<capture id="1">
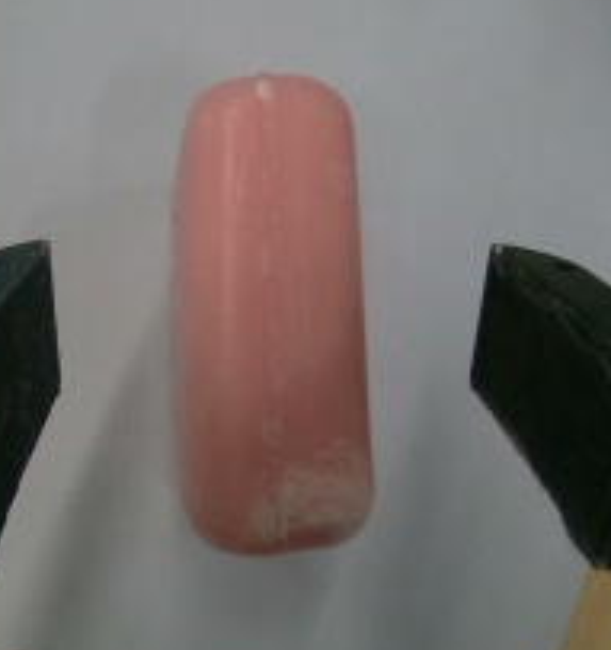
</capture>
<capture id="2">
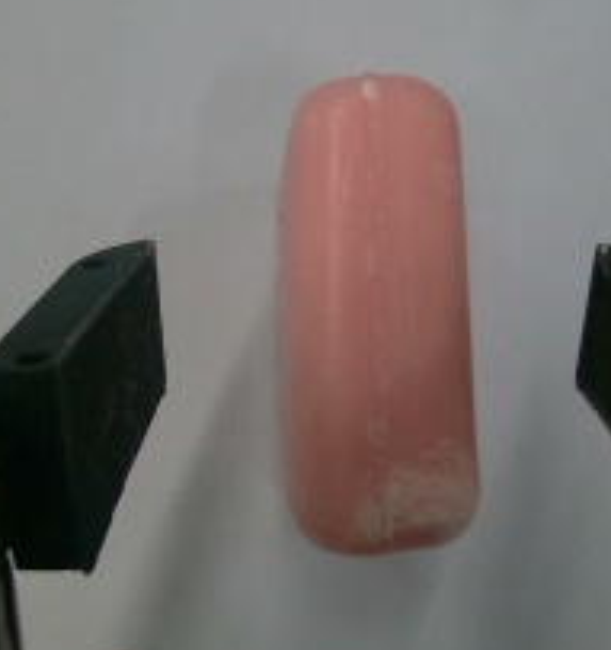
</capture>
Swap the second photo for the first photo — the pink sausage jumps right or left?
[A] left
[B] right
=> A
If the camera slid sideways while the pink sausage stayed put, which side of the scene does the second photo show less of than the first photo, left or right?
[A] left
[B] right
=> B
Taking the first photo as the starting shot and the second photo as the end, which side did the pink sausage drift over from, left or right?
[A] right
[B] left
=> B
